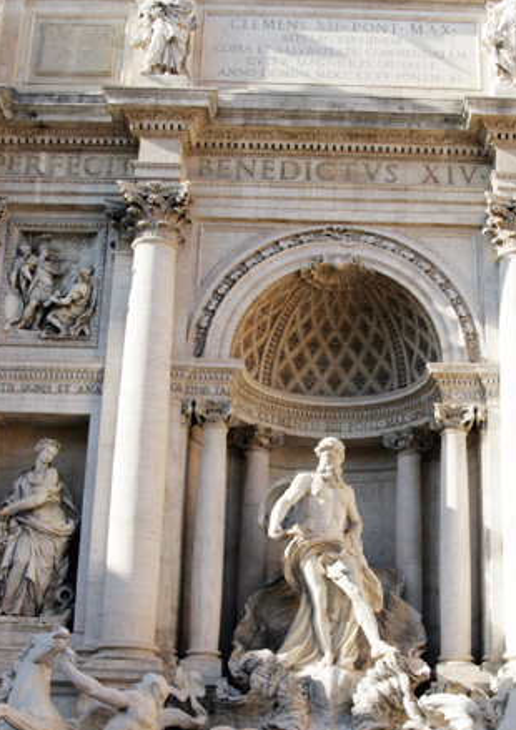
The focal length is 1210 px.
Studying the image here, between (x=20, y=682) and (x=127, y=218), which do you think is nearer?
(x=20, y=682)

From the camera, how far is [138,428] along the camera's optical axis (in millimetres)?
18351

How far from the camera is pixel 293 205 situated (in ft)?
66.3

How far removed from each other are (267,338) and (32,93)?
566cm

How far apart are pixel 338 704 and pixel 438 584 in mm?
3203

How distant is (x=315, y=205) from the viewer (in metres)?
20.2

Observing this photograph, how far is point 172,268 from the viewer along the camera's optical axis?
63.7 feet

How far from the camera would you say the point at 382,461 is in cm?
2113

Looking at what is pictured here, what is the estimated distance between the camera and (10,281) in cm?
2019

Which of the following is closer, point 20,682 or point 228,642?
point 20,682

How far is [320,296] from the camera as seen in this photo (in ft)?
68.4

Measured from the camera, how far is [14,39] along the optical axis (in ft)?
70.9

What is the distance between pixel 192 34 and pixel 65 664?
11333 millimetres

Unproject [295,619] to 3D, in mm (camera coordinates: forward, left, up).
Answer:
(18055, -559, -3827)

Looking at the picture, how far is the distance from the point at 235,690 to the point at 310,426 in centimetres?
562

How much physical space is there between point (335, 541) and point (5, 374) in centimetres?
593

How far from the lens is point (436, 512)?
20042mm

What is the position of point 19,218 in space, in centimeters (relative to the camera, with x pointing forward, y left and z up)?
(2060, 395, 241)

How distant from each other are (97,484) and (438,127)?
809cm

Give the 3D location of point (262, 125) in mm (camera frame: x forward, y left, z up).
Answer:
(20348, -80, 3948)

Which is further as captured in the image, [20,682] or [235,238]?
[235,238]
